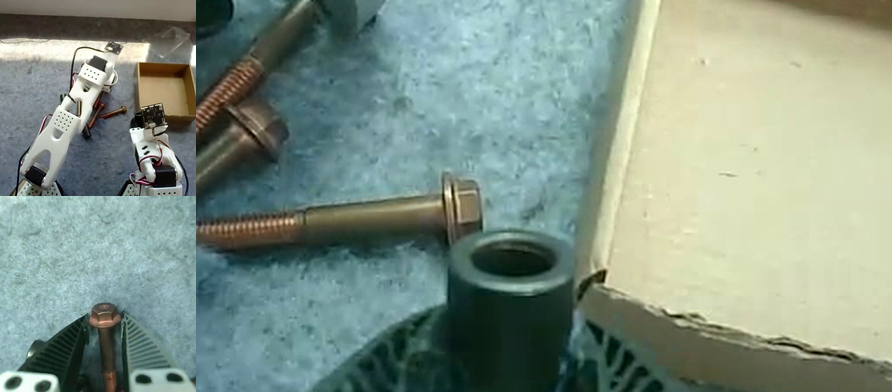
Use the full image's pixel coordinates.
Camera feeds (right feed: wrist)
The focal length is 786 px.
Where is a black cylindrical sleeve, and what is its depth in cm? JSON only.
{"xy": [508, 349], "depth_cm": 10.9}
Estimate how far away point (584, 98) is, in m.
0.24
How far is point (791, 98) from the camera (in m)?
0.25
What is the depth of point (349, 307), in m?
0.20
